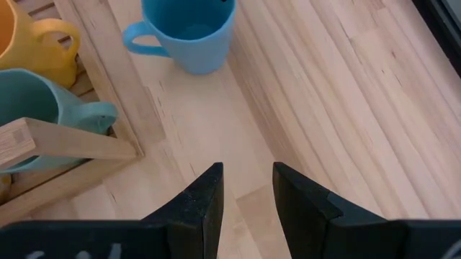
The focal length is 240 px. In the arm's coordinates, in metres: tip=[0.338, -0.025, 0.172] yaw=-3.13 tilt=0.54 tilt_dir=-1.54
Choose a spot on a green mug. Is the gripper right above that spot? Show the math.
Green mug: at (34, 99)
Where the gripper would land: (239, 172)
Error right in the picture ≈ -0.205 m
Error up in the picture ≈ 0.068 m
Picture right, in the arm's axes = (cos(yaw), sin(yaw)) = (cos(-3.13), sin(-3.13)) = (-1.000, -0.012)
Picture up, in the arm's axes = (-sin(yaw), cos(yaw)) = (0.012, -1.000)
Move = error right · picture right + error up · picture up = -0.205 · (-1.000, -0.012) + 0.068 · (0.012, -1.000) = (0.206, -0.066) m
New position = tip + move = (0.338, -0.025) + (0.206, -0.066) = (0.544, -0.091) m
Length of the move = √(0.206² + (-0.066)²) = 0.216 m
Lined up (within 0.02 m)? 0.216 ≥ 0.02, so no
